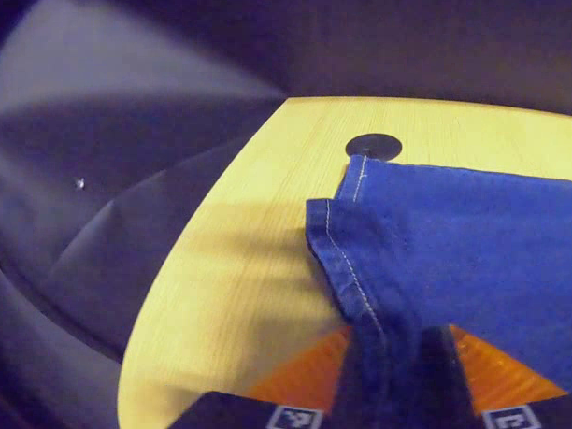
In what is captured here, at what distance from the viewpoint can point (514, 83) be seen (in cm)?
25.8

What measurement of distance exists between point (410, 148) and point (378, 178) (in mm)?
78

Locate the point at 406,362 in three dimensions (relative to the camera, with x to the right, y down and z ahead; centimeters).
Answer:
(5.2, 8.5, 12.4)

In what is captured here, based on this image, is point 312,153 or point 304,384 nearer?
point 304,384

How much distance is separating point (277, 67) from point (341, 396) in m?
0.39

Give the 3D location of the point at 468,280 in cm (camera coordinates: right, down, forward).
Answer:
(10.5, 4.7, 14.9)

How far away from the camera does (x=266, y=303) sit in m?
0.19

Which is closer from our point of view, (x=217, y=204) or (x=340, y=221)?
(x=340, y=221)

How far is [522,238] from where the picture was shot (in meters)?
0.15

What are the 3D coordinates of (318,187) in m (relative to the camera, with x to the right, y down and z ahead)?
(0.028, -0.027, 0.262)

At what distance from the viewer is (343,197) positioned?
0.23 m

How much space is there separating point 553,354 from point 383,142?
26.6 cm

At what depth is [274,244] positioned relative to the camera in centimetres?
22.5

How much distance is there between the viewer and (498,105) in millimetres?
303

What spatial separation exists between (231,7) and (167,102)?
0.16m

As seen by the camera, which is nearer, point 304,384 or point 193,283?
point 304,384

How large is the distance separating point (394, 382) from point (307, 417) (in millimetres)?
78

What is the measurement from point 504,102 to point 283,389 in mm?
426

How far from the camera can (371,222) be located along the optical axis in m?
0.20

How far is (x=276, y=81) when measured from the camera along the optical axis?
14.97 inches

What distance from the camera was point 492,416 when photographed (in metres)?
0.04

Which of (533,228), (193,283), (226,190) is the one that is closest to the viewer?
(533,228)

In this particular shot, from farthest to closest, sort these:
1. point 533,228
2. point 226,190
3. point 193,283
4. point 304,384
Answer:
point 226,190 → point 193,283 → point 533,228 → point 304,384
